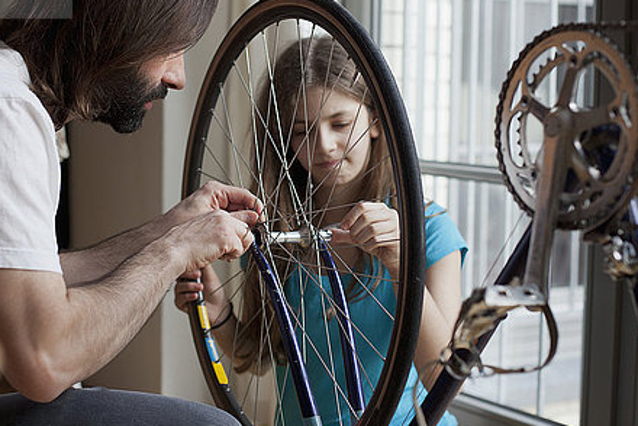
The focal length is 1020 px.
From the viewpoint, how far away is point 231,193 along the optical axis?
5.13 feet

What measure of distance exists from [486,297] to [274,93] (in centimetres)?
90

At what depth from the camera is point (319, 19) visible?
1.39m

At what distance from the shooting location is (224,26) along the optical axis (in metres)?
2.60

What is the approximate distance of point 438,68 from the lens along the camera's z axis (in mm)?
2539

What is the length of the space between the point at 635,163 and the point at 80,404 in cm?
85

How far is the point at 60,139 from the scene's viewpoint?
2397 millimetres

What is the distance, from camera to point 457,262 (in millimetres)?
1656

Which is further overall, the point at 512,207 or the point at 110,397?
the point at 512,207

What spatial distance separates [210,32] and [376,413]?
4.98 feet

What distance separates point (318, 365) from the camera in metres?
1.76

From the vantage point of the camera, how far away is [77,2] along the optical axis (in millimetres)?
1417

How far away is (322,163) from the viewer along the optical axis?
5.33 feet

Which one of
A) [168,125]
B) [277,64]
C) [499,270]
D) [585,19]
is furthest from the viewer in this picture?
[168,125]

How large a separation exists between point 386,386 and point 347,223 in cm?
24

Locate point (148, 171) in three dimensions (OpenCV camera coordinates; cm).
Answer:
(-46, -11, 273)

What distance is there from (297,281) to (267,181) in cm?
18

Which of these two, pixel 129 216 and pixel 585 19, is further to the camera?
pixel 129 216

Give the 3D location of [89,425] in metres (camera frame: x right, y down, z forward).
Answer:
(-0.31, 0.28, 1.35)

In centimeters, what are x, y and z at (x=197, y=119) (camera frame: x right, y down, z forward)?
(-22, -17, 180)

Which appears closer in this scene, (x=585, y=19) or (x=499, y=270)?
(x=499, y=270)

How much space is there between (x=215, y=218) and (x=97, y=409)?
31cm

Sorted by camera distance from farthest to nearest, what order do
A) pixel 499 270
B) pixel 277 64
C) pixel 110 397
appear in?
pixel 277 64
pixel 110 397
pixel 499 270
